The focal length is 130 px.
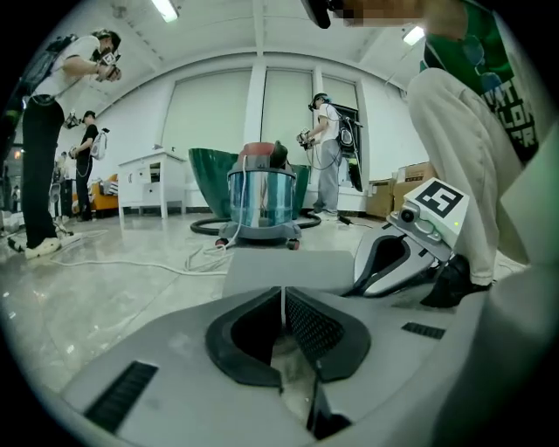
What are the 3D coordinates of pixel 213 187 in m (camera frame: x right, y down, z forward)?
(-0.587, -0.309, 1.040)

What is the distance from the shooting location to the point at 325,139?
1.240 metres

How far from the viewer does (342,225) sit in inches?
44.78

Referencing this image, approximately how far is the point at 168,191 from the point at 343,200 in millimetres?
2320

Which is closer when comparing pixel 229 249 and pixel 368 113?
pixel 229 249

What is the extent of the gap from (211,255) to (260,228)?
0.214m

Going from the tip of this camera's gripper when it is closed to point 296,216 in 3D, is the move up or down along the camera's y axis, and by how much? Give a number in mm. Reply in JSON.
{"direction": "up", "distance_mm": 120}

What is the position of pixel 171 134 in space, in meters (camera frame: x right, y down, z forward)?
(-1.863, -1.510, 1.589)

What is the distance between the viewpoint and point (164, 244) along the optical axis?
0.507 m

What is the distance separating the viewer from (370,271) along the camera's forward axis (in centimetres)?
13.4

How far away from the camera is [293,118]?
172.5 centimetres

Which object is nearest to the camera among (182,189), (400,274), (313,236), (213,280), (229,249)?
(400,274)

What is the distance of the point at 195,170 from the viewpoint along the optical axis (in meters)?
1.008

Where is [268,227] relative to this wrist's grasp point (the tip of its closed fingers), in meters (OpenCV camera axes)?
(-0.062, -0.036, 0.418)

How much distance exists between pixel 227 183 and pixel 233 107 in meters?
1.612

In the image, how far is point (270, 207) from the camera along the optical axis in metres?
0.527

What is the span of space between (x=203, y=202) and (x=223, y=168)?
3.178 ft

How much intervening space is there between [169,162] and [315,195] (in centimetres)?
191.4

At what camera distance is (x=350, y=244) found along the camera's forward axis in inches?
25.18

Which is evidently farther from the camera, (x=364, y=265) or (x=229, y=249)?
(x=229, y=249)

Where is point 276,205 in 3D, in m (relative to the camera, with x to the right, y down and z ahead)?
(-0.023, -0.072, 0.535)

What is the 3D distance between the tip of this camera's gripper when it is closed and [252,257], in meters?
0.159

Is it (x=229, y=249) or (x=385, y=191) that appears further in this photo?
(x=385, y=191)

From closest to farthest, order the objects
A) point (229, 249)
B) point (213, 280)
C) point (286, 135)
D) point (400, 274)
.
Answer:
1. point (400, 274)
2. point (213, 280)
3. point (229, 249)
4. point (286, 135)

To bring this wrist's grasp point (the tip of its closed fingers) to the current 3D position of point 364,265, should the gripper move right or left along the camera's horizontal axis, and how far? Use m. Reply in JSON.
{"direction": "right", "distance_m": 0.091}

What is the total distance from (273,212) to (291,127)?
1868mm

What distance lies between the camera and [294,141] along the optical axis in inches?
70.72
